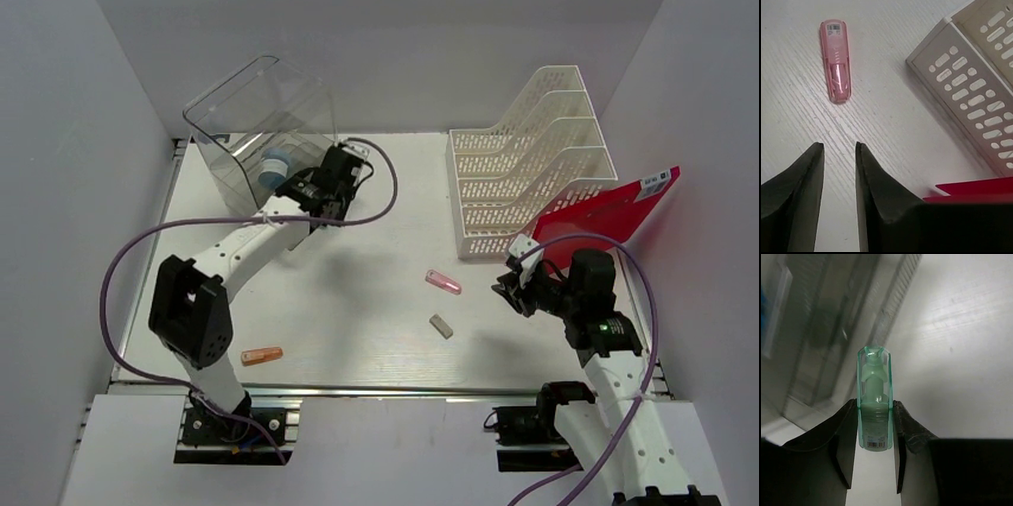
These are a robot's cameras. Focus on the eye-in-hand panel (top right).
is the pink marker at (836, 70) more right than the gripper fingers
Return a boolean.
false

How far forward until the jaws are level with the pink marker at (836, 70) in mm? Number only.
144

